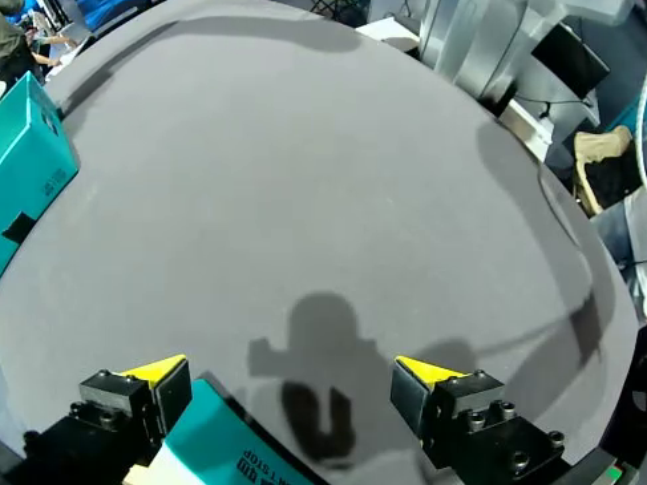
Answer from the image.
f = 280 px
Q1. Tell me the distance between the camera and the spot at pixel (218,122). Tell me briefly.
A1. Approximately 14 in.

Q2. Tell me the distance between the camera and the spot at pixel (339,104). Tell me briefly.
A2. Approximately 15 in.

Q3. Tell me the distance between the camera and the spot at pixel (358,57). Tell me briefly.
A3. Approximately 17 in.

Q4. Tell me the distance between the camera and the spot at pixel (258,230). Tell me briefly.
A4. Approximately 12 in.

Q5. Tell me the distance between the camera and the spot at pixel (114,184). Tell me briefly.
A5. Approximately 13 in.

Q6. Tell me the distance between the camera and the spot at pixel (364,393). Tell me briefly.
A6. Approximately 10 in.

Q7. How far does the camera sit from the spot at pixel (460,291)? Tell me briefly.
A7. Roughly 12 in.

